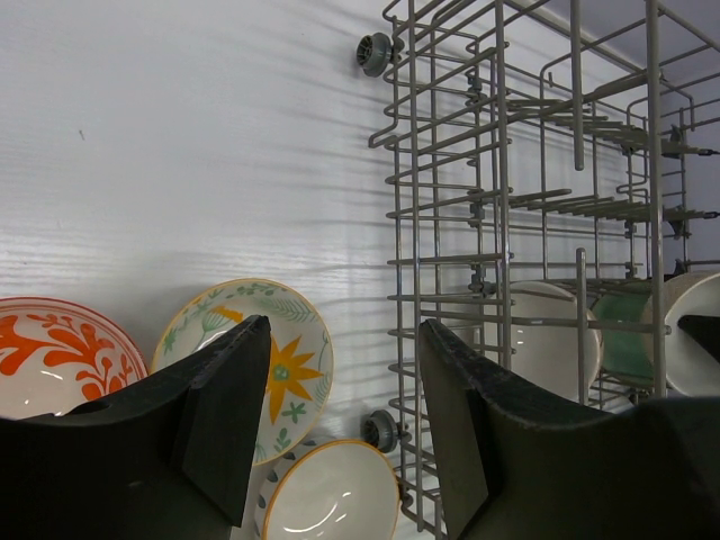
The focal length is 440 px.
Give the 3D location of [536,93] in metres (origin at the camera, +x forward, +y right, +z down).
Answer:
(0.509, 0.201, -0.213)

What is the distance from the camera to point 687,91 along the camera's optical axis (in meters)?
0.752

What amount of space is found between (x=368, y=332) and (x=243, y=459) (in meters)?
0.277

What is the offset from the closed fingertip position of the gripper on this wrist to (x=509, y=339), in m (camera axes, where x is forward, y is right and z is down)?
(0.119, 0.095, 0.022)

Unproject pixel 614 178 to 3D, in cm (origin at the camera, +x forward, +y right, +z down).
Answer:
(59.0, 34.0, -13.3)

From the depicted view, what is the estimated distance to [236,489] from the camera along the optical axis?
0.110 metres

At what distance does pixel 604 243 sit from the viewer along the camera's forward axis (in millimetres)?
570

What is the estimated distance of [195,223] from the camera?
12.40 inches

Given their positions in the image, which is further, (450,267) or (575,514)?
(450,267)

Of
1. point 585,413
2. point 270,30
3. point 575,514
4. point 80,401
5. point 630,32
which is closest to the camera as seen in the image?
point 575,514

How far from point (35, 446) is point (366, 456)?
0.315m

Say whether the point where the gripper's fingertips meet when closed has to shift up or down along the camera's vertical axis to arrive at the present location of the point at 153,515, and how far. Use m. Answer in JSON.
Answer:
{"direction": "down", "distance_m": 0.023}

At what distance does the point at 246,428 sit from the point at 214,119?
270 millimetres

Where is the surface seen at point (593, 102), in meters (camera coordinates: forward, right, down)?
(0.555, 0.293, -0.221)

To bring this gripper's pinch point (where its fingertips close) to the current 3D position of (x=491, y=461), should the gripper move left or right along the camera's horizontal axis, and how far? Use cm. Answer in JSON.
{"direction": "right", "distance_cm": 2.6}

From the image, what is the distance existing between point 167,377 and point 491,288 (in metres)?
0.375

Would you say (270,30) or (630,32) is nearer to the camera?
(270,30)

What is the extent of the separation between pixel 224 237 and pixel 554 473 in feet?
1.001

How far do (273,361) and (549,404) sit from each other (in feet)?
0.909

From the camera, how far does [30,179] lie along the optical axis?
0.264 meters

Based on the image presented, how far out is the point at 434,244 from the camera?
1.409 feet

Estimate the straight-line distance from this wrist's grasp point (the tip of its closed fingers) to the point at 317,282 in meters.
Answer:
0.219

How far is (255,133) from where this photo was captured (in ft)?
1.119

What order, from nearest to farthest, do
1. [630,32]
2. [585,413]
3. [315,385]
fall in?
1. [585,413]
2. [315,385]
3. [630,32]

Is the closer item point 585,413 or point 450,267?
point 585,413

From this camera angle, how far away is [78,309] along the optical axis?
22.8 centimetres

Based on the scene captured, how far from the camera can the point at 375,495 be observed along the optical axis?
1.146ft
